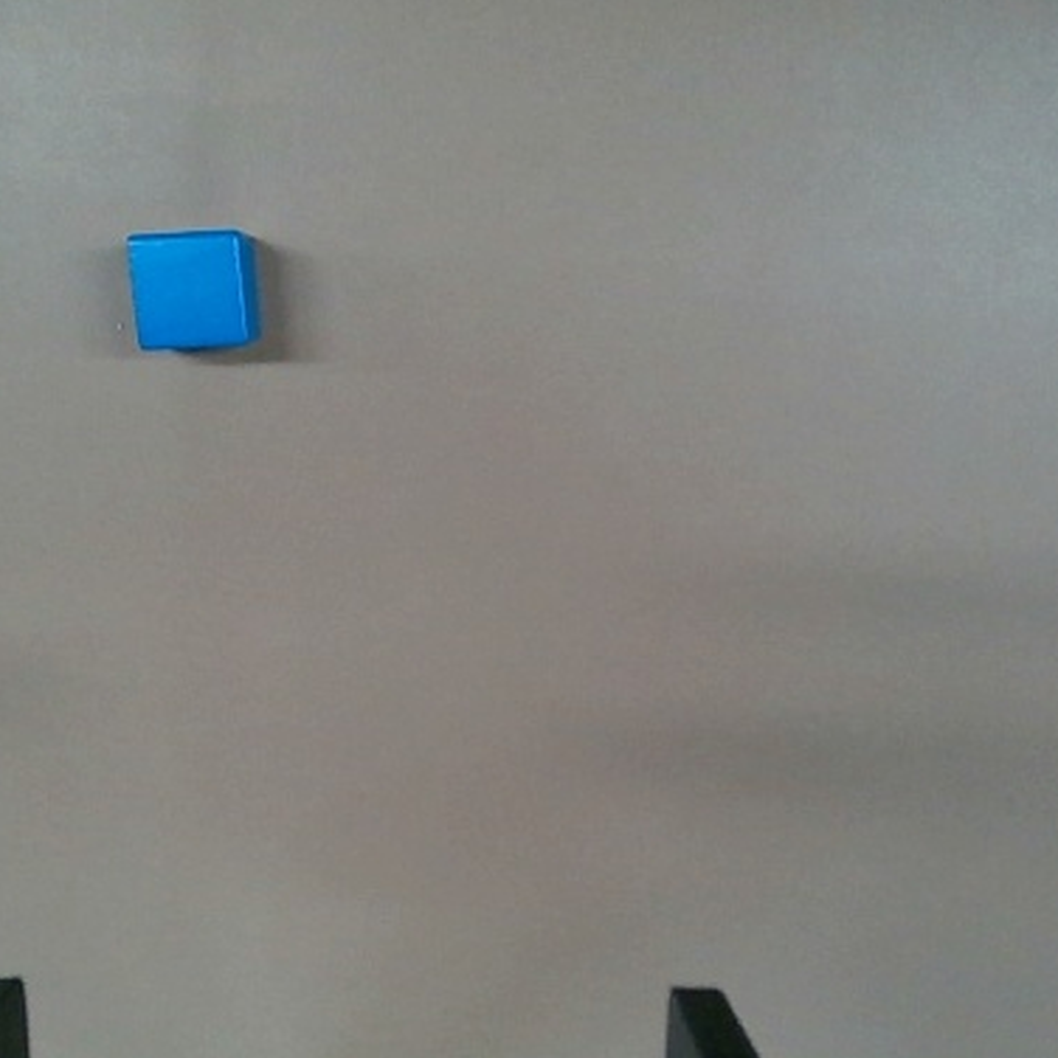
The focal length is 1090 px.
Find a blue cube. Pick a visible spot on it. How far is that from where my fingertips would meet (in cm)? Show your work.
Where the fingertips would meet: at (360, 1011), depth ≈ 16.4 cm
Blue cube: at (189, 274), depth ≈ 48.1 cm
Ahead = object depth − fingertip depth = 48.1 − 16.4 = 31.7 cm
Right of the fingertips ≈ -9.6 cm
Down from the fingertips ≈ -21.1 cm
Distance = √(ahead² + right² + down²) = √(31.7² + (-9.6)² + (-21.1)²) = 39.3 cm
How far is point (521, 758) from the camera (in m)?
0.600
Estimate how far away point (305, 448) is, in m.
0.551
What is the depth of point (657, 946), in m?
0.635
